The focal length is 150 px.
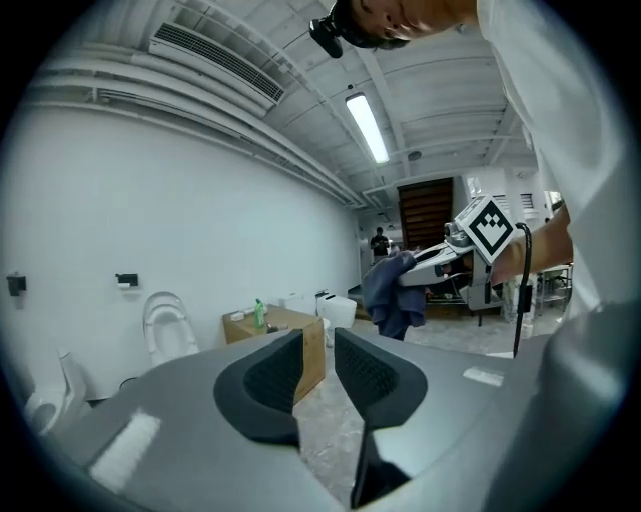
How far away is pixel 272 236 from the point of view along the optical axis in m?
1.886

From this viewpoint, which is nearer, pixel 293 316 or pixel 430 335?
pixel 293 316

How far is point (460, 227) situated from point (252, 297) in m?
1.786

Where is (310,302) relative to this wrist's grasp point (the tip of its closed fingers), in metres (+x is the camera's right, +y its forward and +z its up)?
(-0.159, 2.302, -0.736)

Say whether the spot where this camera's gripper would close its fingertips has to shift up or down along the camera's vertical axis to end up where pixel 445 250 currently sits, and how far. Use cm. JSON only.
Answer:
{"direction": "up", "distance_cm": 6.0}

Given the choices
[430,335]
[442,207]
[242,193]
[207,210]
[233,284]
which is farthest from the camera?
[442,207]

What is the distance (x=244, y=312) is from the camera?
134.5 cm

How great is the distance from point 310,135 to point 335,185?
1087 millimetres

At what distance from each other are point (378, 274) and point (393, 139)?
8.242 feet

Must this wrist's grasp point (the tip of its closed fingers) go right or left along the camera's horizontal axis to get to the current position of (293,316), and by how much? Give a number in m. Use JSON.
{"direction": "left", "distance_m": 0.253}

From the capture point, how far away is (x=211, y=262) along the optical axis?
4.114ft

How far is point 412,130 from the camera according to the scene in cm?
151.0

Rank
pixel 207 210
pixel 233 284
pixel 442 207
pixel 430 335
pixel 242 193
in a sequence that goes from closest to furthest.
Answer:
pixel 207 210
pixel 233 284
pixel 242 193
pixel 430 335
pixel 442 207

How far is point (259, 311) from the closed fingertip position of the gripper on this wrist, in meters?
1.190

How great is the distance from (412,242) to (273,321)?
4.311 metres

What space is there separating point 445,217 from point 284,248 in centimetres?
387.6

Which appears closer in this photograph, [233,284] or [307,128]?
[233,284]

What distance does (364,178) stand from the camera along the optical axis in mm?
2989

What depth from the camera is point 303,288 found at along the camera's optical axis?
2299 millimetres

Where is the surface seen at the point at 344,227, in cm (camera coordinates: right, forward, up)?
(58.4, 364.6, 66.8)

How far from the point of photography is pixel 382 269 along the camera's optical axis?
0.220 meters

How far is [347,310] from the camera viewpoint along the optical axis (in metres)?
2.250

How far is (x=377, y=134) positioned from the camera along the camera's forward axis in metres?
1.362

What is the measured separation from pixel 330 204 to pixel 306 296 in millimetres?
1997

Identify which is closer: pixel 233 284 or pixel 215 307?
pixel 215 307

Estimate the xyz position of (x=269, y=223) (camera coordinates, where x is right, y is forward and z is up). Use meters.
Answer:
(-0.641, 1.855, 0.399)

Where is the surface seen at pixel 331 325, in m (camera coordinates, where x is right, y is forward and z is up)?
(0.179, 2.369, -1.181)
